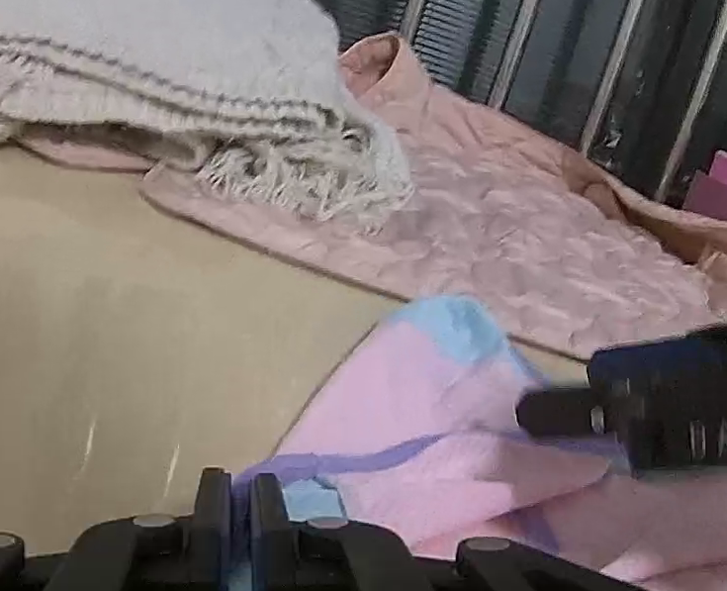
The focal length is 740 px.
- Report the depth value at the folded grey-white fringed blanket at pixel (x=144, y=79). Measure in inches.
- Approx. 16.9 in
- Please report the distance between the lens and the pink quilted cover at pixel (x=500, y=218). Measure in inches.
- Approx. 24.2 in
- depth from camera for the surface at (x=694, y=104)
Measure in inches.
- Approx. 35.2 in
